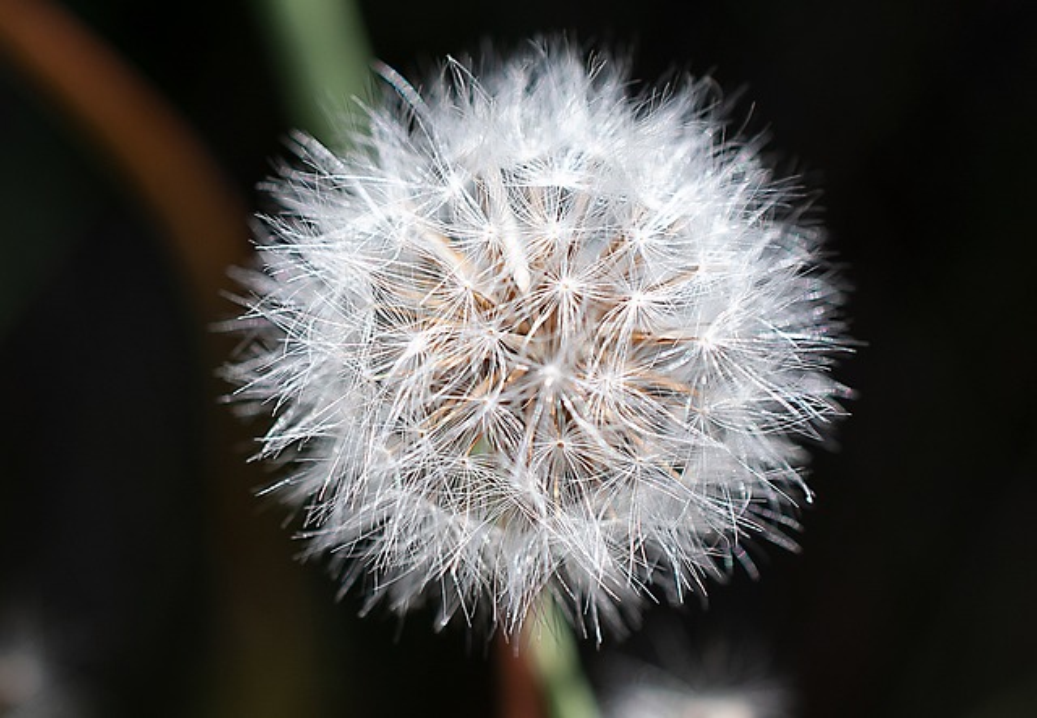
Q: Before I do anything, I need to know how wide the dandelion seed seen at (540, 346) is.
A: 39 millimetres.
